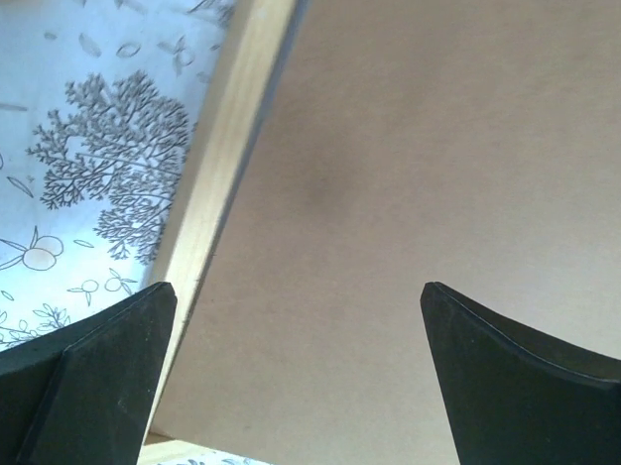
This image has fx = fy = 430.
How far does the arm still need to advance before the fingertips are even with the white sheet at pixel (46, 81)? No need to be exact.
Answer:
4 centimeters.
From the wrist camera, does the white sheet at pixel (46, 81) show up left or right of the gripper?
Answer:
Left.
